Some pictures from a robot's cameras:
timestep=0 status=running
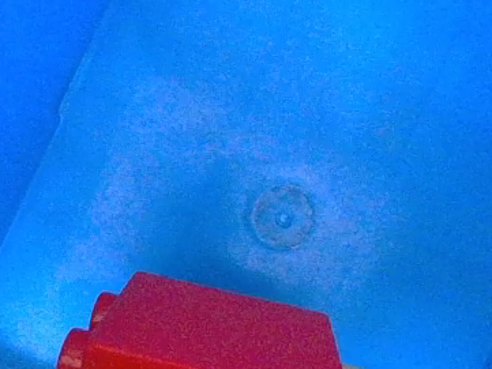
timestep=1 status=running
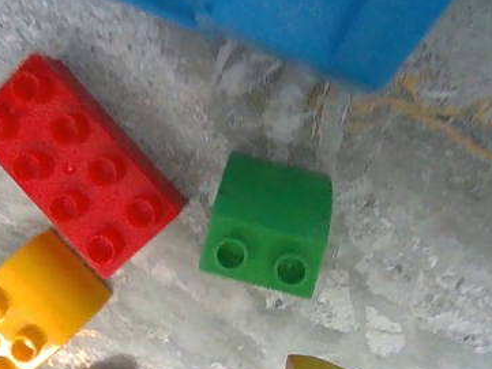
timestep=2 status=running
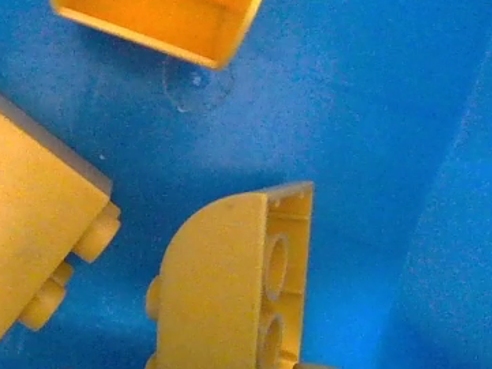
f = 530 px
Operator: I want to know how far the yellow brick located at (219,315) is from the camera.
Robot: 8.4 cm.
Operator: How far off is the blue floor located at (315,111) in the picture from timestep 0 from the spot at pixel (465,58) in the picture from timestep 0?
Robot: That's roughly 4.1 cm.
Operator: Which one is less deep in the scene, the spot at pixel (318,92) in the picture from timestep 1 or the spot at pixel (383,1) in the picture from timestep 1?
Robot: The spot at pixel (383,1) in the picture from timestep 1 is closest.
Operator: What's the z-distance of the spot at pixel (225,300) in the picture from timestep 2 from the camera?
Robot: Approximately 8.4 cm.
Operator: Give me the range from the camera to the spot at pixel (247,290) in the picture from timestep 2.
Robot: Roughly 8.3 cm from the viewpoint.
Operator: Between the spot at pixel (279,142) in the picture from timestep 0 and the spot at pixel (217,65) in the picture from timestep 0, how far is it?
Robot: Straight line: 2.5 cm.
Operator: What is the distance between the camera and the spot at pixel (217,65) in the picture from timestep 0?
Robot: Looks like 13.6 cm.
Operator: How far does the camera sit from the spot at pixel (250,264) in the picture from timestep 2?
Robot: 8.3 cm.
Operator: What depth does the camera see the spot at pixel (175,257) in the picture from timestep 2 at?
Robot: The camera is 9.0 cm from the spot at pixel (175,257) in the picture from timestep 2.
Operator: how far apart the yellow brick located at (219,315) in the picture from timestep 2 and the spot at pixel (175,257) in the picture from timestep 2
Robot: roughly 1.3 cm
